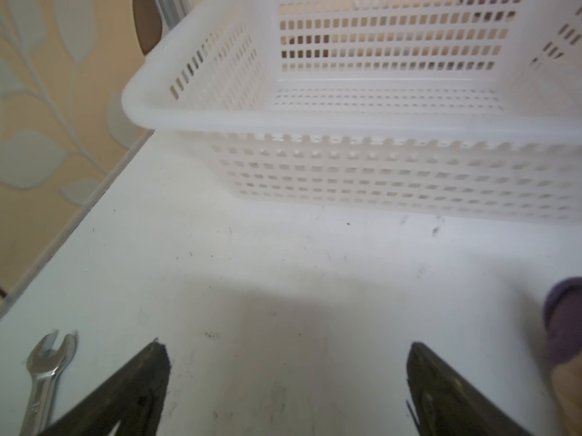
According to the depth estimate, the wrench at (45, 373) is 6 in from the camera.
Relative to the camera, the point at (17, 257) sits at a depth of 9 in.
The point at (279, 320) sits 7 in from the camera.
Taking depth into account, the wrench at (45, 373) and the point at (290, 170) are 8 in apart.
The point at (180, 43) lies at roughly 7 in from the camera.
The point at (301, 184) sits 7 in from the camera.
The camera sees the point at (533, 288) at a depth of 6 in.
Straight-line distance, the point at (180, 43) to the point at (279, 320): 8 in.
